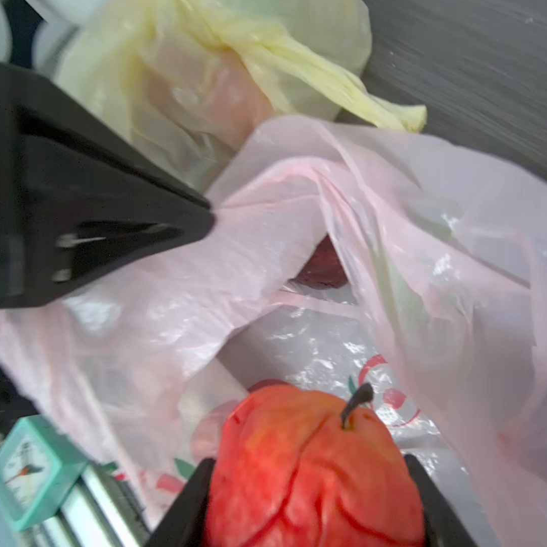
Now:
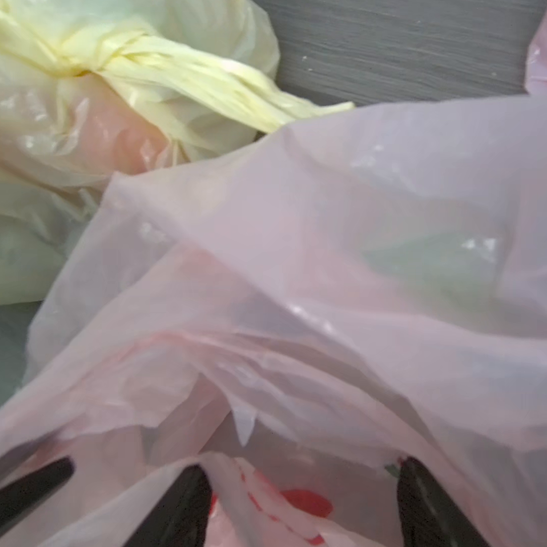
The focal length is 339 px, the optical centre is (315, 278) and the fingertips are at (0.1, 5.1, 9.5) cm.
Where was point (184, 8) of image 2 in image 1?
[309, 10]
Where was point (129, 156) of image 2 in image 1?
[245, 116]
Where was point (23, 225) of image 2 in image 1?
[165, 153]
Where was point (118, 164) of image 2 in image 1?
[236, 121]
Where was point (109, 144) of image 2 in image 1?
[233, 105]
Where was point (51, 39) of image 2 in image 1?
[213, 23]
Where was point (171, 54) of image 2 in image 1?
[299, 52]
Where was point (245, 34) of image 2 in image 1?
[348, 34]
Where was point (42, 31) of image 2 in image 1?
[208, 17]
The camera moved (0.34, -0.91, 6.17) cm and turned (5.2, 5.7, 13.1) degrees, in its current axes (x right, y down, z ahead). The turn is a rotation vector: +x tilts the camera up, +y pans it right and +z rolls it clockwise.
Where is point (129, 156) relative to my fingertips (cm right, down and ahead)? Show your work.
Same point in image 1: (245, 116)
Lens distortion: small
Without the rotation = (245, 116) rotated by (-5.2, -5.7, -13.1) degrees = (181, 171)
Shift in x = 181 - 129 = 52 px
Pixels from centre = 181 - 315 = -134 px
Depth = (focal length * move right - pixels from centre * move ahead) / shift = (339 * 0.34 - (-134) * 6.17) / 52 = (115.26 - (-826.78)) / 52 = 942.04 / 52 = 18.1 cm
Right of the camera: about -9.9 cm
Down from the camera: about -6.1 cm
From the fingertips = (right, down, depth) - fingertips = (-9.9, -6.1, 18.1) - (0.1, 5.1, 9.5) = (-10.0, -11.2, 8.6) cm
Would the fingertips close on that exact spot? no
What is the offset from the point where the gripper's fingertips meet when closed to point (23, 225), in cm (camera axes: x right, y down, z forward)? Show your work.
Same point in image 1: (165, 153)
Lens distortion: small
Without the rotation = (165, 153) rotated by (-5.2, -5.7, -13.1) degrees = (105, 223)
Shift in x = 105 - 23 = 82 px
Pixels from centre = 105 - 315 = -210 px
Depth = (focal length * move right - pixels from centre * move ahead) / shift = (339 * 0.34 - (-210) * 6.17) / 82 = (115.26 - (-1295.7)) / 82 = 1410.96 / 82 = 17.2 cm
Right of the camera: about -14.8 cm
Down from the camera: about -2.5 cm
From the fingertips = (right, down, depth) - fingertips = (-14.8, -2.5, 17.2) - (0.1, 5.1, 9.5) = (-14.9, -7.6, 7.7) cm
Would the fingertips close on that exact spot? no
